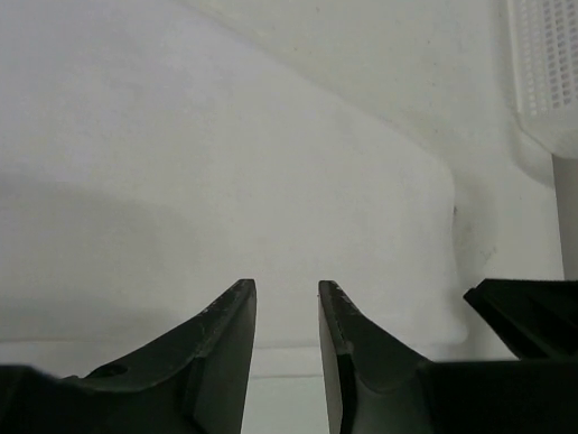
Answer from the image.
Need depth of the point at <38, 57> from the camera. (Unit: inches) Roughly is fine. roughly 7 inches
quick q: the point at <294, 36> under 25 inches from the cam? yes
Which one is more distant from the lens: the point at <21, 101> or the point at <176, 288>? the point at <176, 288>
distance from camera to the point at <391, 273> (inches)? Roughly is fine. roughly 13 inches
Which lies at the greater depth: the point at <128, 278> or the point at <557, 196>? the point at <557, 196>
The point at <294, 36> from the point at <21, 101>, distance (inches)? Roughly is fine. roughly 7 inches
